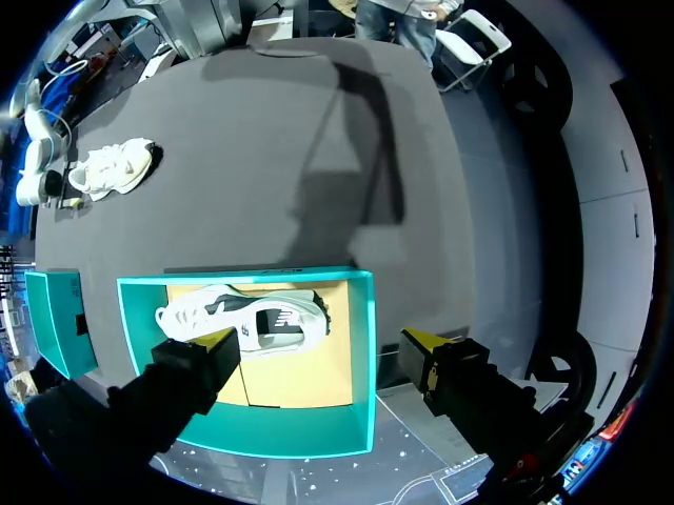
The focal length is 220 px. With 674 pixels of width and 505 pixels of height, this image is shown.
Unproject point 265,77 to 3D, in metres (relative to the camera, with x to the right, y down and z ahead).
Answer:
(-0.148, -0.405, 0.384)

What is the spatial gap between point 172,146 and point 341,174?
0.39 metres

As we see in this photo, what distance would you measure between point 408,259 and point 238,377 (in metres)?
0.40

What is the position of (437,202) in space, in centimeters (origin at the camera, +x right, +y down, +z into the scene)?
(21.9, -10.0, 40.8)

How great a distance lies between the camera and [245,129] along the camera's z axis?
37.9 centimetres

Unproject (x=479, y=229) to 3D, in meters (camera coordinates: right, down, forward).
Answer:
(1.011, -0.148, 1.254)

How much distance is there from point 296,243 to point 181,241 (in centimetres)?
23.0

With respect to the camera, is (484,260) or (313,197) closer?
(313,197)

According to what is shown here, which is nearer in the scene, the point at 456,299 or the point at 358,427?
the point at 358,427

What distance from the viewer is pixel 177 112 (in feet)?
1.20

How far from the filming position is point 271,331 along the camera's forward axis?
33.6 cm

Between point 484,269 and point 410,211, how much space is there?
125.6 cm

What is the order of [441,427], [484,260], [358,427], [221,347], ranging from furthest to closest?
[484,260] → [358,427] → [441,427] → [221,347]

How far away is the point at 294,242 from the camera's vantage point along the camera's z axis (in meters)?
0.38

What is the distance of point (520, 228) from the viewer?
129.5 cm

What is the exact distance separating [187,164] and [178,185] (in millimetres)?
48

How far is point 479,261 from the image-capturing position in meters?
1.25

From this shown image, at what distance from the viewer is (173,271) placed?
36.0 cm

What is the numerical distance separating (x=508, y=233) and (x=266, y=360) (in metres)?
1.76

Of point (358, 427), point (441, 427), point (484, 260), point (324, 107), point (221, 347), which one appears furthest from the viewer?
point (484, 260)

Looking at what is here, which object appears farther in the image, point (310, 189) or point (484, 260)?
point (484, 260)

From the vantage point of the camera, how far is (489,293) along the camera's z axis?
125.1 cm

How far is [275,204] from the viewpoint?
0.38 metres
